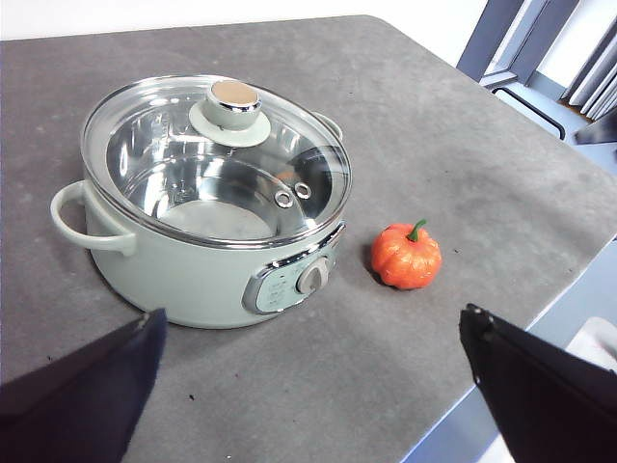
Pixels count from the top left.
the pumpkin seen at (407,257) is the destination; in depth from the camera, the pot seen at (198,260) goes farther
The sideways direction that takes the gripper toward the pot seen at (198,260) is left.
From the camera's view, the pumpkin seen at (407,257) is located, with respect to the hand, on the right.
